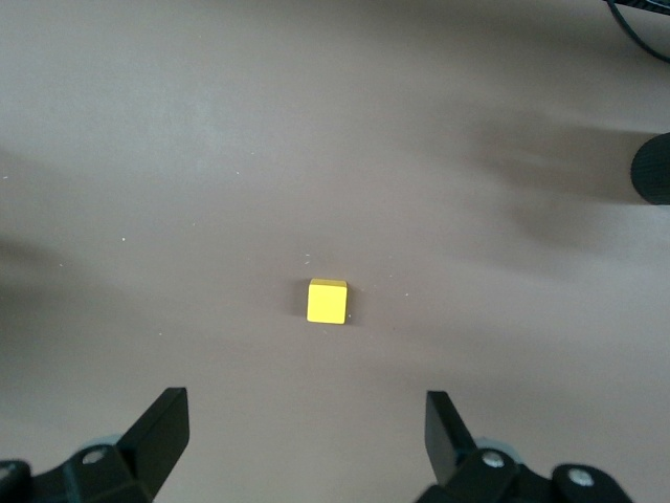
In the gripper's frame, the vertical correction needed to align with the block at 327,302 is 1.9 in down.
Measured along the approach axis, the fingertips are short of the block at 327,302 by 14.4 in.
